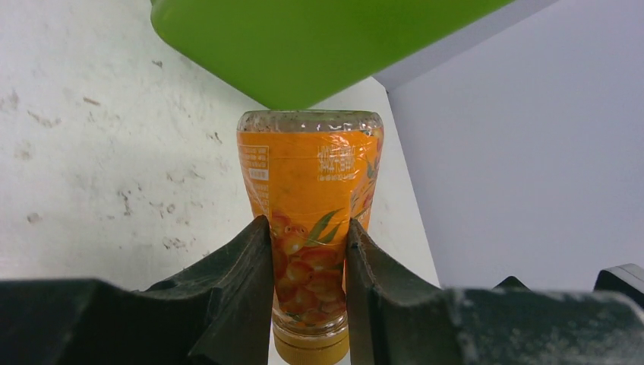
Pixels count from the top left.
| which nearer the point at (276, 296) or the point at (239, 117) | the point at (276, 296) |
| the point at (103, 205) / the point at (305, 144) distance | 22.2 cm |
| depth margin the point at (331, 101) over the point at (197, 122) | 27.7 cm |
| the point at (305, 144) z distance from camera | 11.4 cm |
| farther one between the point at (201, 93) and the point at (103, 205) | the point at (201, 93) |
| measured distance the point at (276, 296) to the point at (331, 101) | 54.1 cm |
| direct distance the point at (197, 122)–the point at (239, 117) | 6.7 cm |
